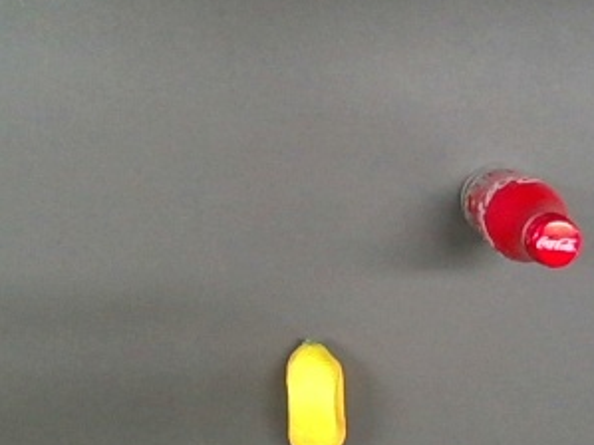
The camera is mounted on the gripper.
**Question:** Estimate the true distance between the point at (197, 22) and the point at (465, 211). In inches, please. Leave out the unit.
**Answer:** 9.4

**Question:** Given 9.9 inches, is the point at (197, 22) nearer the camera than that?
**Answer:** no

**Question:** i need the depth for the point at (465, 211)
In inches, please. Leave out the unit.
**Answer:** 22.8

